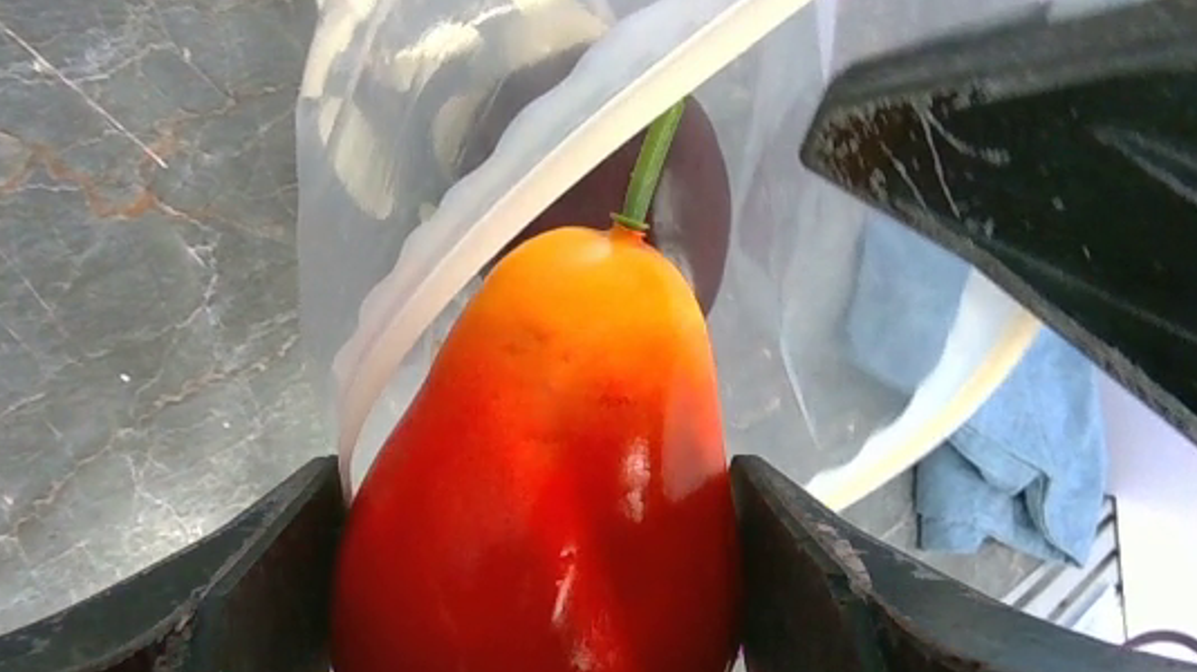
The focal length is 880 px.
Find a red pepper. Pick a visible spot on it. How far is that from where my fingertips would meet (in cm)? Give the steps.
Where the fingertips would meet: at (537, 477), depth ≈ 14.9 cm
Red pepper: at (534, 590), depth ≈ 10.7 cm
Ahead = object depth − fingertip depth = 10.7 − 14.9 = -4.2 cm
Right of the fingertips ≈ 0.0 cm
Down from the fingertips ≈ 0.8 cm
Straight-line distance = √(ahead² + right² + down²) = √((-4.2)² + 0.0² + 0.8²) = 4.3 cm
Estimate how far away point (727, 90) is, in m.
0.383
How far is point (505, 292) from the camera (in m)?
0.117
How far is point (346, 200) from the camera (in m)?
0.265
